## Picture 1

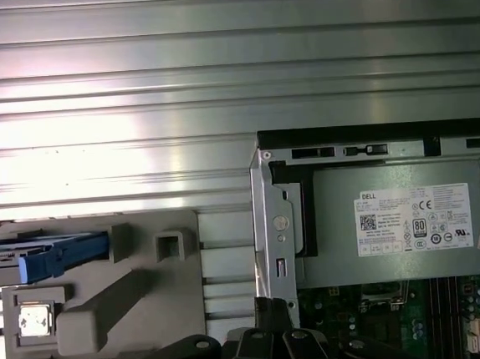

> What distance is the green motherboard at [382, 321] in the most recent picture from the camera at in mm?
about 345 mm
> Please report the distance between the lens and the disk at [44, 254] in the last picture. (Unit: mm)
about 221 mm
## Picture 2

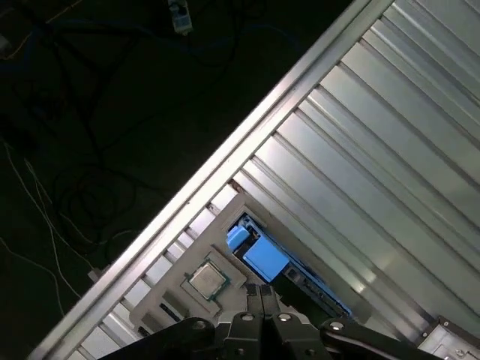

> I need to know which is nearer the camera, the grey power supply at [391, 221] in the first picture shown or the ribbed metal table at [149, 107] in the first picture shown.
the grey power supply
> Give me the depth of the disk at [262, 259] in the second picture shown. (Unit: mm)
about 204 mm
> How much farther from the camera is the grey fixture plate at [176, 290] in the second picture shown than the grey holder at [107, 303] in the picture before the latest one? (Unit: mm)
93 mm
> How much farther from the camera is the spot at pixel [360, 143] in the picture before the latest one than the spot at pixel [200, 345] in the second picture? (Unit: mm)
103 mm
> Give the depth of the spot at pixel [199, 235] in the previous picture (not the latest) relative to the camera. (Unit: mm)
about 370 mm
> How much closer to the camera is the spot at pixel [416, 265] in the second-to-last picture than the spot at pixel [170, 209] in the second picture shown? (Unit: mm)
154 mm
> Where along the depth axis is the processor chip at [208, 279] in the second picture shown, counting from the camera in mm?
about 342 mm
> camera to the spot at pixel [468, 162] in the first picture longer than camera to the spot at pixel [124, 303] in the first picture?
no
